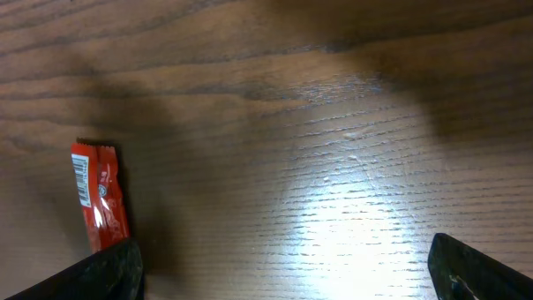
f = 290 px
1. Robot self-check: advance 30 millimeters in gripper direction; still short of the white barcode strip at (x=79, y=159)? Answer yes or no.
yes
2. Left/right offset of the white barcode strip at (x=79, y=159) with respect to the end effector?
12.3 centimeters left
